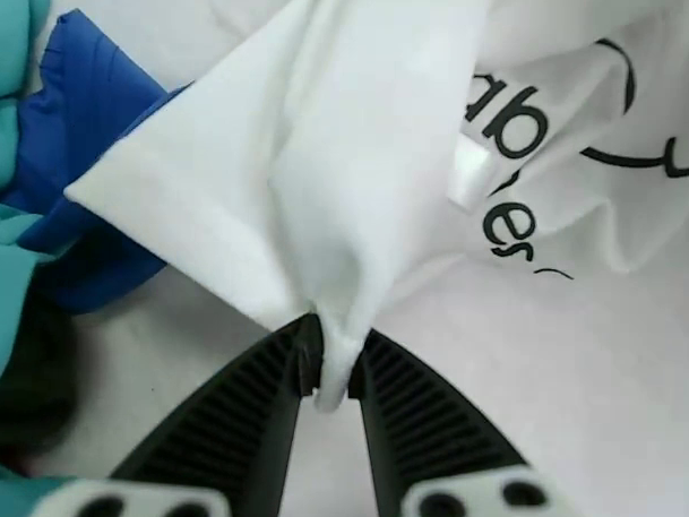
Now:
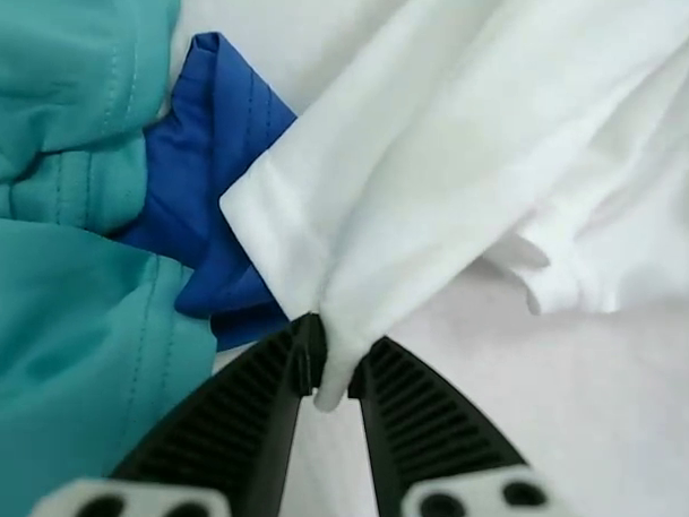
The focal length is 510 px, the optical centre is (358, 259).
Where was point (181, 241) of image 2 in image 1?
[48, 196]
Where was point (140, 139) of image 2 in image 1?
[11, 107]
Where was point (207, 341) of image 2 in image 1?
[32, 260]
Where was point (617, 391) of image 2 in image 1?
[484, 313]
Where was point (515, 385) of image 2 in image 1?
[385, 318]
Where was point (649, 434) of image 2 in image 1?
[525, 357]
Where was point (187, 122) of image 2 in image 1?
[50, 87]
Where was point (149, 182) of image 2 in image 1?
[21, 146]
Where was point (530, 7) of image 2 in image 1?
out of view
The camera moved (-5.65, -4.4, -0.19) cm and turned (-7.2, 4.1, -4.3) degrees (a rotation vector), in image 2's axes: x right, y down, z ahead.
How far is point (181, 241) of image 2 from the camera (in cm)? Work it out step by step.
Match in image 1: (48, 196)
Lens distortion: small
Without the rotation = (48, 196) rotated by (7.2, -4.1, 4.3) degrees = (-5, 98)
Disparity in x = -5 − 181 = -186 px
Pixels from centre = -5 − 358 = -363 px
Depth = (focal length × move right − pixels from centre × move ahead) / disparity = (510 × (-5.65) − (-363) × (-0.19)) / (-186) = (-2881.5 − 68.97) / (-186) = -2950.47 / (-186) = 15.9 cm
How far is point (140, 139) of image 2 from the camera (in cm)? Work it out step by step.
Match in image 1: (11, 107)
Lens distortion: small
Without the rotation = (11, 107) rotated by (7.2, -4.1, 4.3) degrees = (-49, -7)
Disparity in x = -49 − 140 = -189 px
Pixels from centre = -49 − 358 = -407 px
Depth = (focal length × move right − pixels from centre × move ahead) / disparity = (510 × (-5.65) − (-407) × (-0.19)) / (-189) = (-2881.5 − 77.33) / (-189) = -2958.83 / (-189) = 15.7 cm
